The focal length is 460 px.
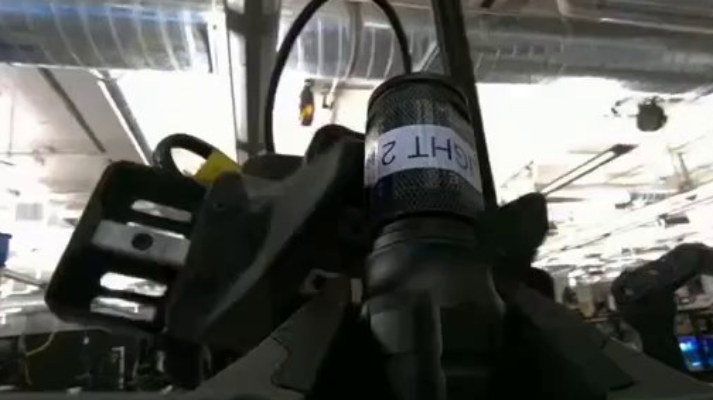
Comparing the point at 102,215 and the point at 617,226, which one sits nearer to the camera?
the point at 102,215

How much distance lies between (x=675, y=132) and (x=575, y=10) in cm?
184.6

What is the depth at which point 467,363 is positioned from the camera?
0.254ft

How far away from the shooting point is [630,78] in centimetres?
274.2

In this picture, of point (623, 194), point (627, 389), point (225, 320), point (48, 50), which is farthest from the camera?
point (623, 194)

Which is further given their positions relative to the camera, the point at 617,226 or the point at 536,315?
the point at 617,226

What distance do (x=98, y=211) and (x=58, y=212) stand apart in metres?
4.187

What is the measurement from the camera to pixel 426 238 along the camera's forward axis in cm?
9.2

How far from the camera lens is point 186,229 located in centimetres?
17.8

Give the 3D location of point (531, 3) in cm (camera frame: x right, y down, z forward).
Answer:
(98.2, -110.2, 254.2)

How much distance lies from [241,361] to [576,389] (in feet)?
0.172

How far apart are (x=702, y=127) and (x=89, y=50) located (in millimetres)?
4037

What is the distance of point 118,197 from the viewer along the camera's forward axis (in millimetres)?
173

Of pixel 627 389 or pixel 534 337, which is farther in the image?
pixel 534 337

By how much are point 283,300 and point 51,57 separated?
213.1cm

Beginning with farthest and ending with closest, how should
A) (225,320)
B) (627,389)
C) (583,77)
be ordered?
(583,77) → (225,320) → (627,389)

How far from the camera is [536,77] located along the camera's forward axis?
8.591 ft

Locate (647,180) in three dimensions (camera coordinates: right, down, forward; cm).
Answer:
(265.5, -18.3, 400.0)

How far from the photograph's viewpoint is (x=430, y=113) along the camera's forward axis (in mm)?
111

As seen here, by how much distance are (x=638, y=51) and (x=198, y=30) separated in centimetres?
240.9

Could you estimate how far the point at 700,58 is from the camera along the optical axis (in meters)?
2.725

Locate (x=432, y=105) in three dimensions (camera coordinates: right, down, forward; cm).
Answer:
(1.9, -2.3, 11.3)

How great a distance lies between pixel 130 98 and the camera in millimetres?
2678
